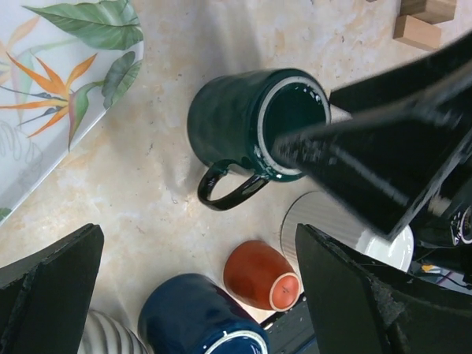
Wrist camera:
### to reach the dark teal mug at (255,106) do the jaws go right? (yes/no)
yes

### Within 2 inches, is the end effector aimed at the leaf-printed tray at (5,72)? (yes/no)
no

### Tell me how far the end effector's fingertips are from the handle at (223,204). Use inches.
5.4 inches

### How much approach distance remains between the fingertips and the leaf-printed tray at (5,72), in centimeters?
12.0 centimeters

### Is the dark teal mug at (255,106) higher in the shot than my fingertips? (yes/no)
yes

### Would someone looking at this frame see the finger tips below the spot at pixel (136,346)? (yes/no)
no

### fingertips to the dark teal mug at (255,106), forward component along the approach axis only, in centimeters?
10.6 centimeters

